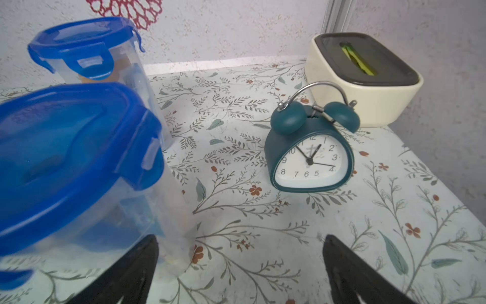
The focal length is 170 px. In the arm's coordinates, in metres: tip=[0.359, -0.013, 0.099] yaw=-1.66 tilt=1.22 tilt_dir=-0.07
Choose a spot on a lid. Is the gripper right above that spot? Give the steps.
Lid: at (80, 133)
Spot straight below the gripper: (247, 275)
Offset right in the picture ≈ -0.084 m
Offset up in the picture ≈ 0.039 m
Picture right, in the arm's axes = (cos(yaw), sin(yaw)) = (cos(-1.66), sin(-1.66)) = (-0.089, -0.996)
Picture up, in the arm's axes = (-sin(yaw), cos(yaw)) = (0.996, -0.089)
Move = offset right × picture right + offset up × picture up = -0.084 × (-0.089, -0.996) + 0.039 × (0.996, -0.089) = (0.046, 0.080) m
Target = tip + move = (0.359, -0.013) + (0.046, 0.080) = (0.405, 0.067) m
Length of the move = √(0.046² + 0.080²) = 0.092 m
Lined up (within 0.02 m)? 0.092 ≥ 0.02, so no
